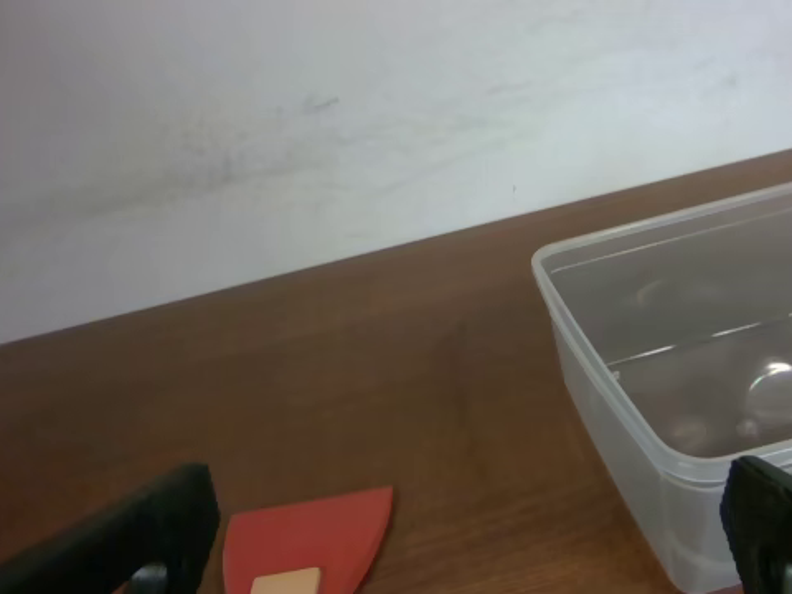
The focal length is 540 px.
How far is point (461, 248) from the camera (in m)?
0.59
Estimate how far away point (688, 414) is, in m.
0.32
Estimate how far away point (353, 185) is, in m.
0.58
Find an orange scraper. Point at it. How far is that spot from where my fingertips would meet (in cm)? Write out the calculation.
Where the fingertips would meet: at (468, 488), depth ≈ 9.5 cm
Orange scraper: at (301, 546), depth ≈ 28.5 cm
Forward = object depth - fingertip depth = 28.5 - 9.5 = 19.0 cm
Right of the fingertips ≈ -9.2 cm
Down from the fingertips ≈ 9.9 cm
Distance = √(forward² + right² + down²) = √(19.0² + (-9.2)² + 9.9²) = 23.3 cm
